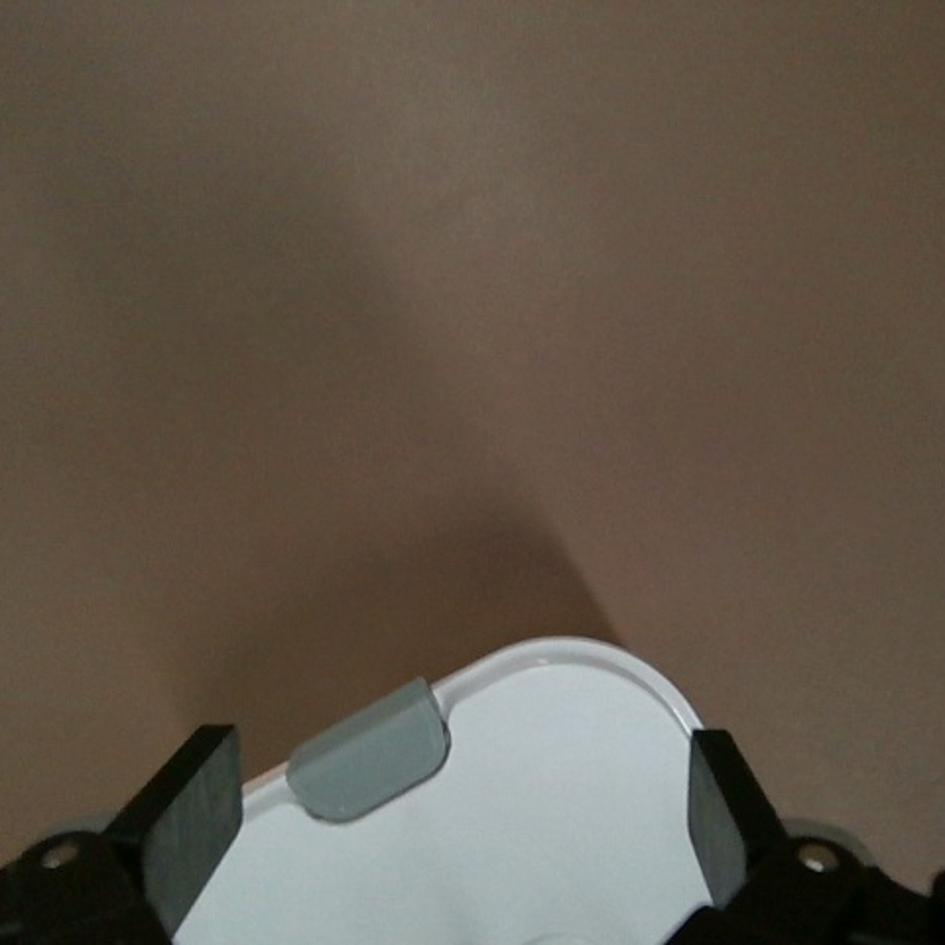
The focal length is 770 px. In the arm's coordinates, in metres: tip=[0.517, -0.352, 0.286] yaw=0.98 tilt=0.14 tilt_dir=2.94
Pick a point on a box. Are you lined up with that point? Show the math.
Box: at (526, 827)
Going straight down, the gripper lands at: (507, 652)
Error right in the picture ≈ 0.008 m
Error up in the picture ≈ -0.067 m
Picture right, in the arm's axes = (cos(yaw), sin(yaw)) = (cos(0.98), sin(0.98)) = (0.557, 0.830)
Picture up, in the arm's axes = (-sin(yaw), cos(yaw)) = (-0.830, 0.557)
Move = error right × picture right + error up × picture up = 0.008 × (0.557, 0.830) + (-0.067) × (-0.830, 0.557) = (0.060, -0.031) m
Goal = tip + move = (0.517, -0.352) + (0.060, -0.031) = (0.577, -0.383) m
Distance to move = √(0.060² + (-0.031)²) = 0.068 m
Lined up (within 0.02 m)? 0.068 ≥ 0.02, so no
